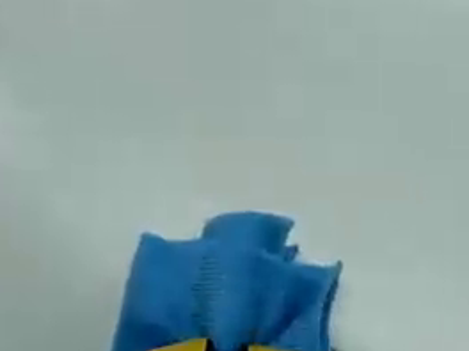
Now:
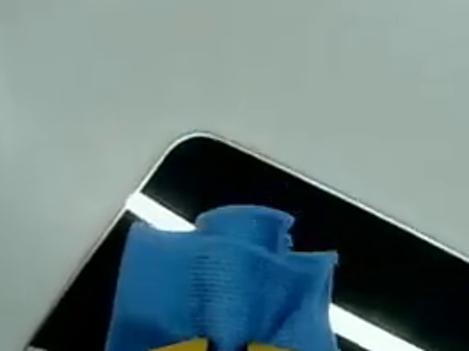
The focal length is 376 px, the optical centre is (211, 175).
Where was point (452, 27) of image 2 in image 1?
out of view
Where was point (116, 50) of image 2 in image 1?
[108, 145]
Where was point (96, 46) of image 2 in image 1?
[87, 138]
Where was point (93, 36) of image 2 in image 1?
[82, 123]
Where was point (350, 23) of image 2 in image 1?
[380, 104]
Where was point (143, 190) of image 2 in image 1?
out of view
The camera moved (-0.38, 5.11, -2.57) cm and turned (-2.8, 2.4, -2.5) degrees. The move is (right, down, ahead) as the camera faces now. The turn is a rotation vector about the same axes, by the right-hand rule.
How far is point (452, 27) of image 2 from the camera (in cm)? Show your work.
Match in image 1: out of view, so can't triangulate
Depth ≈ 19.2 cm
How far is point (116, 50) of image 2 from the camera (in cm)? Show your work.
Match in image 1: (108, 145)
Lens distortion: too large to triangulate
Depth ≈ 22.5 cm
